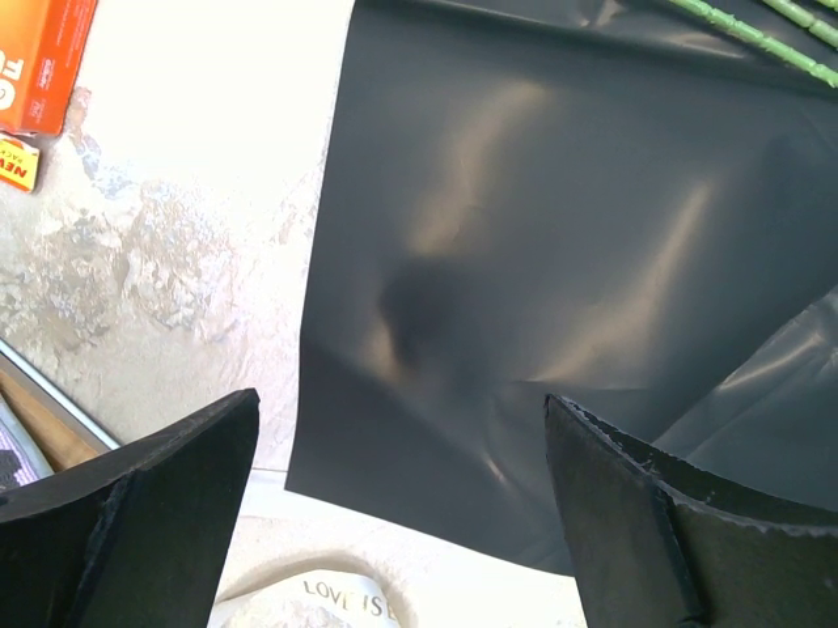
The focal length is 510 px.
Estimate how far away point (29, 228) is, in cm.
25.9
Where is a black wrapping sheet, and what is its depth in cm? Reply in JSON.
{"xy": [580, 199], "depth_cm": 24.2}
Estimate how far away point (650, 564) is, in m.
0.08
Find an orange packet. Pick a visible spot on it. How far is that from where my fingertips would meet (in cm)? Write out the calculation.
Where the fingertips would meet: pixel (399, 402), depth ≈ 14.8 cm
Orange packet: pixel (18, 157), depth ≈ 24.4 cm
Forward = object depth - fingertip depth = 24.4 - 14.8 = 9.6 cm
Right of the fingertips ≈ -18.9 cm
Down from the fingertips ≈ -10.2 cm
Total distance = √(forward² + right² + down²) = √(9.6² + (-18.9)² + (-10.2)²) = 23.5 cm
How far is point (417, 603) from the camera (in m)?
0.29
